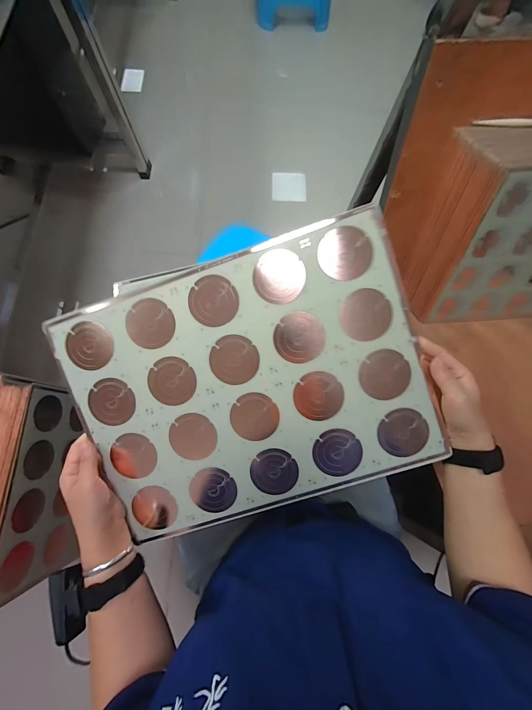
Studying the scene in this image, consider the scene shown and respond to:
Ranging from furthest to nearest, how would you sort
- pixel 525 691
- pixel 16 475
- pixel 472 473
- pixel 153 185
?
pixel 153 185 > pixel 16 475 > pixel 472 473 > pixel 525 691

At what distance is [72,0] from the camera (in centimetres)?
67.8

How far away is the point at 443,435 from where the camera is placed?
13.98 inches

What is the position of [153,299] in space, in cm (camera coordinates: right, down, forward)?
(-14.4, -7.1, 35.2)

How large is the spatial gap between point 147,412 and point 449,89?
0.691 m

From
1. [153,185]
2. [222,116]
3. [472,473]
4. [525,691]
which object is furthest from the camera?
[222,116]

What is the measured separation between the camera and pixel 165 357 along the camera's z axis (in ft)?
1.189

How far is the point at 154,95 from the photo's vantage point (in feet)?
4.965

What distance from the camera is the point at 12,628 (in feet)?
2.966

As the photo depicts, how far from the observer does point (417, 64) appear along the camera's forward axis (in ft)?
1.488

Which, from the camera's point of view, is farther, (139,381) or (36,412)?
(36,412)

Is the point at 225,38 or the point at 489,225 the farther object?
the point at 225,38

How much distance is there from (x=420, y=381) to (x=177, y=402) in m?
0.316

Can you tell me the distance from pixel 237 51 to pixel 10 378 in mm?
1967

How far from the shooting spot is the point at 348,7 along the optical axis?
1.249 m

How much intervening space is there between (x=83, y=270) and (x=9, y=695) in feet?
4.518

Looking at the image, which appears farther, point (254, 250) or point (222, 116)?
point (222, 116)

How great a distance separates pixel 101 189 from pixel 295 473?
1.216 meters

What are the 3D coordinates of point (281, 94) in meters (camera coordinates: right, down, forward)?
(0.084, -1.454, 1.543)

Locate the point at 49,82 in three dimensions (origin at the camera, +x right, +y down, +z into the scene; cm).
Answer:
(-62.5, -78.8, 79.8)

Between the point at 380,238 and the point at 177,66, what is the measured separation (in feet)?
6.566

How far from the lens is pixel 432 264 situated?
0.600 meters

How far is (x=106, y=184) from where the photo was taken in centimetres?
104.3
